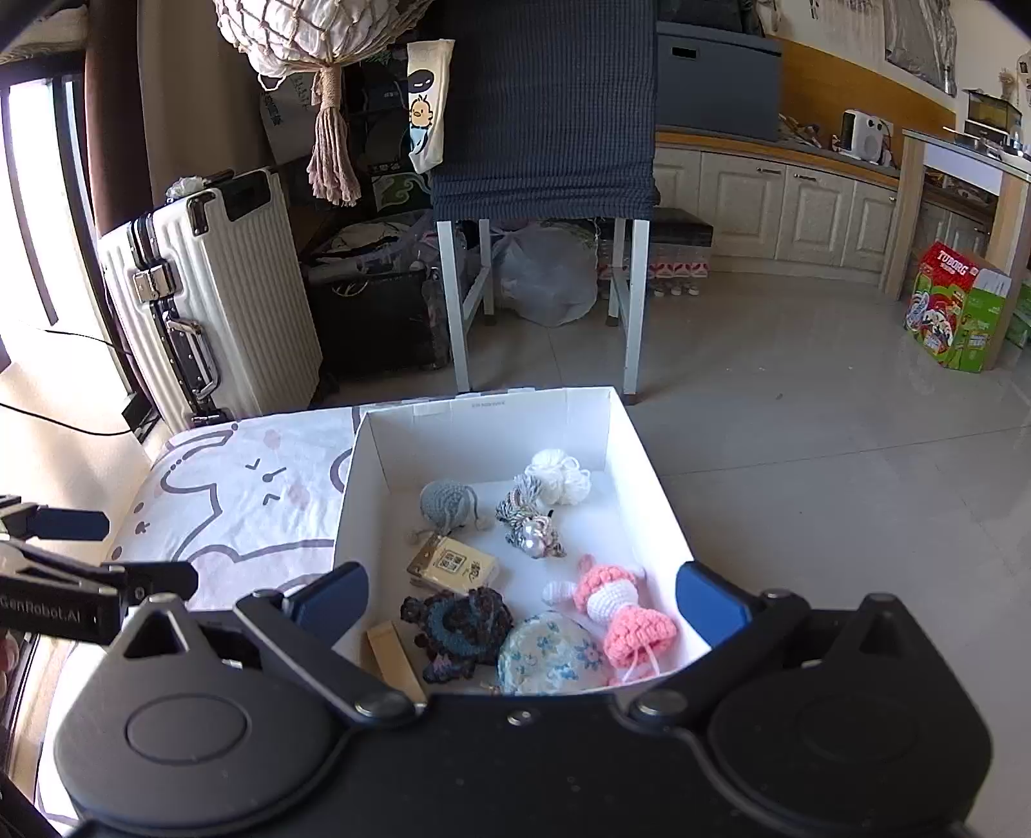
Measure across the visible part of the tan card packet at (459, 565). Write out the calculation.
Real size ≈ 8.2 cm
Edge pixels: (414, 556), (496, 574)
Size in pixels = √((496 - 414)² + (574 - 556)²) = 84 px
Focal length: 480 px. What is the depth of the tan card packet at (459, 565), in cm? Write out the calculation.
Distance from the camera = focal length × real size / size in pixels = 480 × 8.2 / 84 = 46.9 cm
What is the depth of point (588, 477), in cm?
51.8
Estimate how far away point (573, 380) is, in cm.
104.8
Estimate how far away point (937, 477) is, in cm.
74.8
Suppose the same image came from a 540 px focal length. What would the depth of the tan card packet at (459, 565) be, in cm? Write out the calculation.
Distance from the camera = focal length × real size / size in pixels = 540 × 8.2 / 84 = 52.7 cm
